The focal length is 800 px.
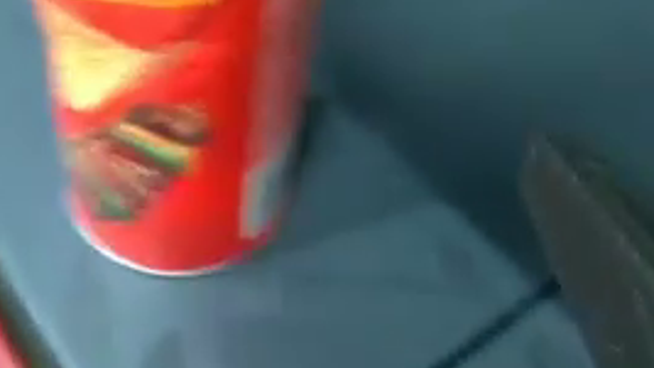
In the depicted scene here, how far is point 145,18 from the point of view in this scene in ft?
0.48

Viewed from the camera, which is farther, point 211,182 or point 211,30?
point 211,182

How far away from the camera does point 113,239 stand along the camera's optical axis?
0.720ft

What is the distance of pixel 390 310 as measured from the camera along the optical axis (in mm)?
246

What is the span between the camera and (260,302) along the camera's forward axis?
0.24 m

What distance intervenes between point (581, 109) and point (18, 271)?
20.1 centimetres

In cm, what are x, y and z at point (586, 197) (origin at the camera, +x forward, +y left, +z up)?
(11.1, -3.2, -0.2)

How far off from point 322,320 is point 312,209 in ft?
0.12

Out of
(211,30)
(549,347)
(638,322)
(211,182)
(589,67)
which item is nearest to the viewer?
(638,322)

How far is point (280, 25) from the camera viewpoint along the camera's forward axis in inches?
6.46

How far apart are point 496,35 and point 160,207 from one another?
0.537 feet

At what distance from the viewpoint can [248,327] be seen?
23.4cm

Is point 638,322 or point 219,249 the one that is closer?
point 638,322

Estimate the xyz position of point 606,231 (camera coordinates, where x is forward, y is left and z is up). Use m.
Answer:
(0.107, -0.033, -0.006)

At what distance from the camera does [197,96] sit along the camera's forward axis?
6.59 inches

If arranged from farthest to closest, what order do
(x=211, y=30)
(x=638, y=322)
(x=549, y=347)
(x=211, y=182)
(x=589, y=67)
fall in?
(x=589, y=67)
(x=549, y=347)
(x=211, y=182)
(x=211, y=30)
(x=638, y=322)

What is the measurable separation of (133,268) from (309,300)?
2.12 inches

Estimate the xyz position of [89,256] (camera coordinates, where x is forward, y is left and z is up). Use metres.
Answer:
(0.235, 0.073, -0.022)

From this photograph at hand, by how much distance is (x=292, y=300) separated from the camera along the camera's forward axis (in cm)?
24.2

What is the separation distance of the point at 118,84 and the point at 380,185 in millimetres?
125

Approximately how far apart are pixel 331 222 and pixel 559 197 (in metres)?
0.15

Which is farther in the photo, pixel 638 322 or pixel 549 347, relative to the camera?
pixel 549 347

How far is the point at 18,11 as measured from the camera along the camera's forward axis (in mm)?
282
